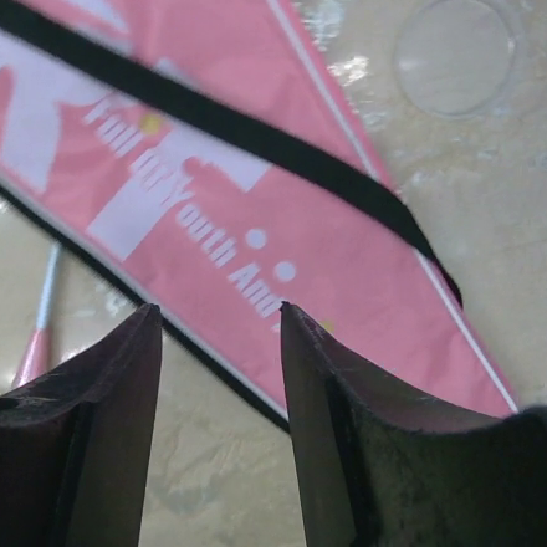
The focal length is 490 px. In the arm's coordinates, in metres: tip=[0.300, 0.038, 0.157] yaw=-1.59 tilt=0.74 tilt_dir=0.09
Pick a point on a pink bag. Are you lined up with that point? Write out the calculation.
Pink bag: pixel (210, 230)
Where the gripper would land, going straight down: (246, 256)
Gap right in the image ≈ -0.019 m
Gap up in the image ≈ 0.015 m
Image right, in the arm's axes = (cos(yaw), sin(yaw)) = (cos(-1.59), sin(-1.59)) = (-0.019, -1.000)
Image up, in the arm's axes = (-sin(yaw), cos(yaw)) = (1.000, -0.019)
Move = gap right · image right + gap up · image up = -0.019 · (-0.019, -1.000) + 0.015 · (1.000, -0.019) = (0.015, 0.019) m
Target = tip + move = (0.300, 0.038) + (0.015, 0.019) = (0.315, 0.057) m
Distance to move = √(0.015² + 0.019²) = 0.024 m
Lined up (within 0.02 m)? 0.024 ≥ 0.02, so no
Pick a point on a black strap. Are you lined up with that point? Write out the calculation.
Black strap: pixel (18, 19)
Where the gripper would land, going straight down: (246, 256)
Gap right in the image ≈ -0.117 m
Gap up in the image ≈ 0.124 m
Image right, in the arm's axes = (cos(yaw), sin(yaw)) = (cos(-1.59), sin(-1.59)) = (-0.019, -1.000)
Image up, in the arm's axes = (-sin(yaw), cos(yaw)) = (1.000, -0.019)
Move = gap right · image right + gap up · image up = -0.117 · (-0.019, -1.000) + 0.124 · (1.000, -0.019) = (0.126, 0.115) m
Target = tip + move = (0.300, 0.038) + (0.126, 0.115) = (0.426, 0.153) m
Distance to move = √(0.126² + 0.115²) = 0.171 m
Lined up (within 0.02 m)? 0.171 ≥ 0.02, so no
